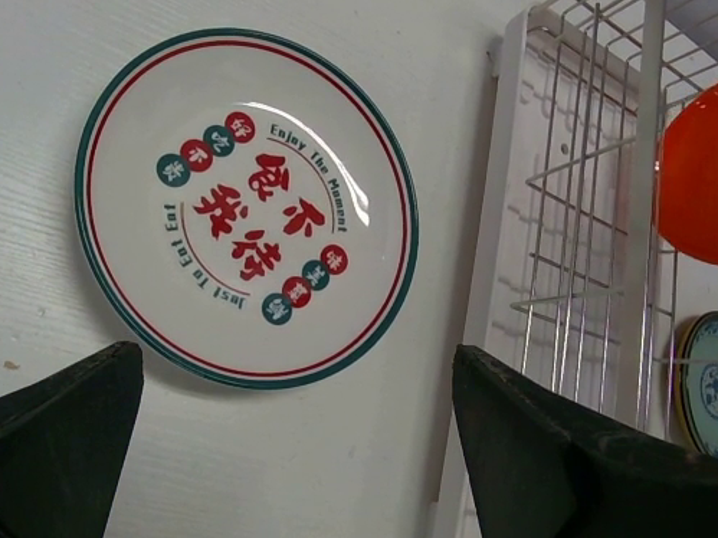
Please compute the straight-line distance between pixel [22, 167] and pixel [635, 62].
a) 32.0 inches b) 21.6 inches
b
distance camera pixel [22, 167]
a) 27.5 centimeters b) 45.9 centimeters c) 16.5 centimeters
a
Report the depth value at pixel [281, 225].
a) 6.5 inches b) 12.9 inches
b
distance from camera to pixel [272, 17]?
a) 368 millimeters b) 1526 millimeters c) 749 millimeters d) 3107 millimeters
a
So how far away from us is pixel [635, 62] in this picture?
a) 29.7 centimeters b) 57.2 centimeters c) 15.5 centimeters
b
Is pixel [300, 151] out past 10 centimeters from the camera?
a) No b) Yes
b
